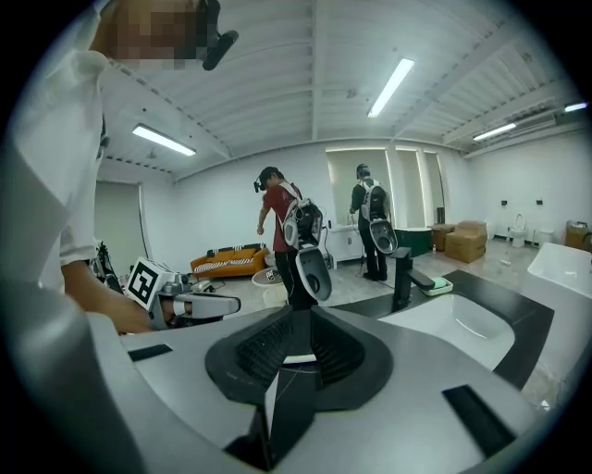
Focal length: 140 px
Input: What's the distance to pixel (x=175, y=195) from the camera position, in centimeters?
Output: It's roughly 321 centimeters from the lens.
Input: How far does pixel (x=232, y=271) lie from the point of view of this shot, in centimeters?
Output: I'd say 266 centimeters.
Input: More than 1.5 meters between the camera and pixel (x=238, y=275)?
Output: yep
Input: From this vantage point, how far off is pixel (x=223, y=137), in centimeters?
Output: Roughly 228 centimeters from the viewpoint.
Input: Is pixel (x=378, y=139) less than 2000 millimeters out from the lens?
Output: nope
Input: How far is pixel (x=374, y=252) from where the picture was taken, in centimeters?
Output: Its depth is about 203 centimeters.
